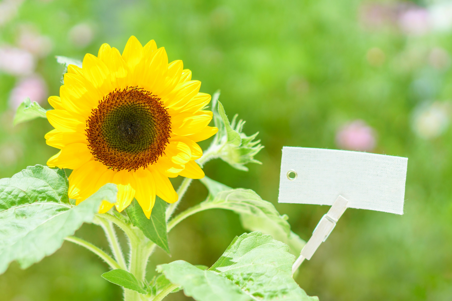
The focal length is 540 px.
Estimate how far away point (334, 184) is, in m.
0.323
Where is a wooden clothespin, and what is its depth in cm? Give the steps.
Pixel: (322, 230)
Edge pixels: (292, 273), (344, 198)
Size in the image = √((344 - 292)² + (273 - 198)²) = 91 px
Real size ≈ 5.5 cm
Distance = focal length × real size / size in the image = 540 × 5.5 / 91 = 32.6 cm
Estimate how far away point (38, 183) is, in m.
0.302
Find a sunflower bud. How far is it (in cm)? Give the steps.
Pixel: (231, 141)
Edge pixels: (212, 96), (247, 170)
Size in the image = √((247 - 212)² + (170 - 96)²) = 82 px
Real size ≈ 5.0 cm
Distance = focal length × real size / size in the image = 540 × 5.0 / 82 = 32.9 cm
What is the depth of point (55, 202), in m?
0.299
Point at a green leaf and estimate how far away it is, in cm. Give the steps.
Pixel: (261, 220)
Edge pixels: (199, 179), (303, 246)
Size in the image = √((303 - 199)² + (246 - 179)²) = 124 px
Real size ≈ 9.2 cm
Distance = focal length × real size / size in the image = 540 × 9.2 / 124 = 40.1 cm
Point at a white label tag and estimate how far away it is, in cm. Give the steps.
Pixel: (343, 178)
Edge pixels: (280, 172), (404, 185)
Size in the image = √((404 - 280)² + (185 - 172)²) = 125 px
Real size ≈ 7.4 cm
Distance = focal length × real size / size in the image = 540 × 7.4 / 125 = 32.0 cm
